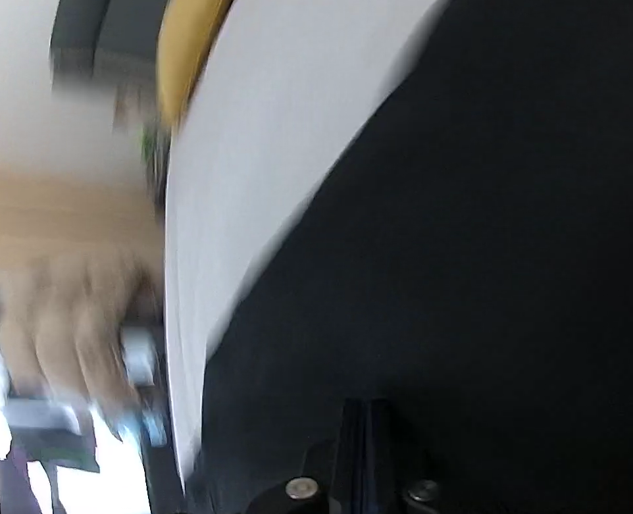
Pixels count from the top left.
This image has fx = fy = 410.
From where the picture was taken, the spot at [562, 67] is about 10 cm away.
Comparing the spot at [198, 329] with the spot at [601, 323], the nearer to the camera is the spot at [601, 323].
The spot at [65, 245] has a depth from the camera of 144 cm.
